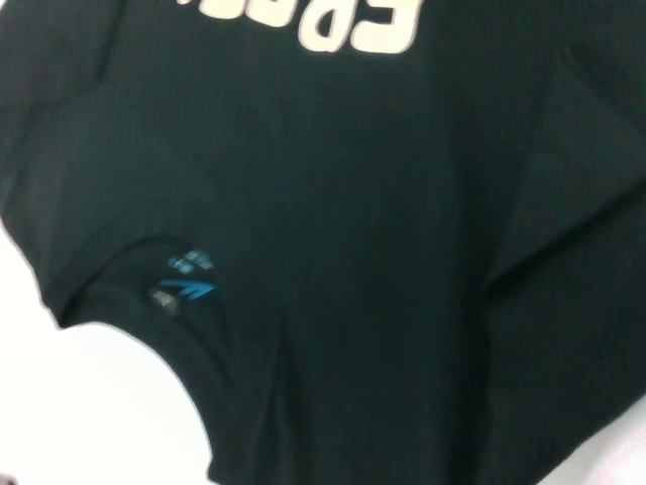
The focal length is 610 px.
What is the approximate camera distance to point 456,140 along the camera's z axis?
252mm

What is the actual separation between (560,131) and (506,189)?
29 millimetres

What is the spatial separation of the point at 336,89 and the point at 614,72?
12.1cm

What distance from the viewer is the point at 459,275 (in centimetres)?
24.2

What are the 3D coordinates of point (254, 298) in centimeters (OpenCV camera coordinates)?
(-3.5, 2.6, 29.0)

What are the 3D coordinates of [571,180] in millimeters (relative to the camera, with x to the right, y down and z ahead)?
(88, -23, 225)

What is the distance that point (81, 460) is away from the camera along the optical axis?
0.339 meters

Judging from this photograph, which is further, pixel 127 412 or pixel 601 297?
pixel 127 412

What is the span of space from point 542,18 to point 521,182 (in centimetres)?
6.5

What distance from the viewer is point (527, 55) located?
24.3cm

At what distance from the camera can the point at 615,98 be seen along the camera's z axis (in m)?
0.221

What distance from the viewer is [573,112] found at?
0.229 metres

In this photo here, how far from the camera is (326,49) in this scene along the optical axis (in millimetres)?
298

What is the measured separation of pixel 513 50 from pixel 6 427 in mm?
363

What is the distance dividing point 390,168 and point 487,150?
0.139 ft

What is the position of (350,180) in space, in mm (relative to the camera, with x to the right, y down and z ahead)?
(10, -29, 277)

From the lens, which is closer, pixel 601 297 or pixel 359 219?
pixel 601 297

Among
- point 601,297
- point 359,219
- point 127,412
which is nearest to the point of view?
point 601,297

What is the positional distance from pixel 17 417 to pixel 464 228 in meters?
0.303

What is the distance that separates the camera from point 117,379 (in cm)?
33.7

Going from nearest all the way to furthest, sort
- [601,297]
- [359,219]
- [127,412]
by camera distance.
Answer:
[601,297]
[359,219]
[127,412]

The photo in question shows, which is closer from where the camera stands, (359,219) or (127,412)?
(359,219)

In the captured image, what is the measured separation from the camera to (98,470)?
33.0 centimetres
